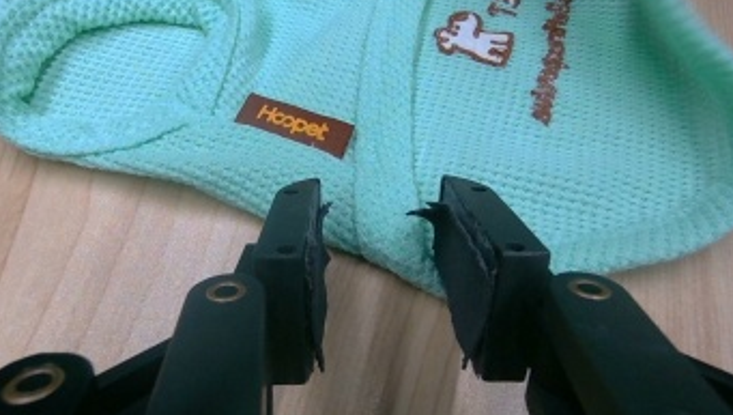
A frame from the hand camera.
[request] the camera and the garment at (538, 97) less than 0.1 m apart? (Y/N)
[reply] N
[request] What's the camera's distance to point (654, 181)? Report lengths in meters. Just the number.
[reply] 0.115
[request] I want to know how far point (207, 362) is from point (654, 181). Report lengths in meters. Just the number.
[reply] 0.111
